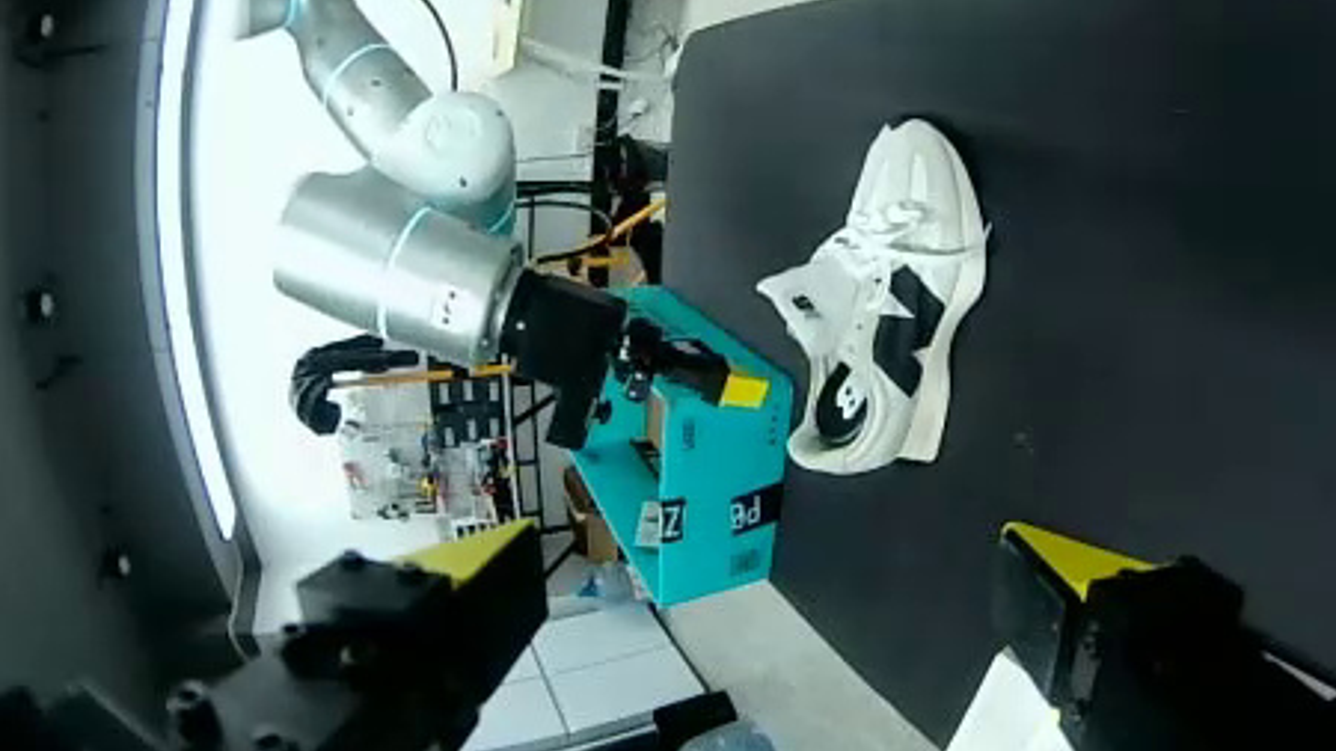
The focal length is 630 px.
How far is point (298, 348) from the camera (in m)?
2.70
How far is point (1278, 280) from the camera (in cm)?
26.5
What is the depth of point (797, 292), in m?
0.43
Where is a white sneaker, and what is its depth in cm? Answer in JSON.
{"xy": [877, 301], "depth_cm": 46.1}
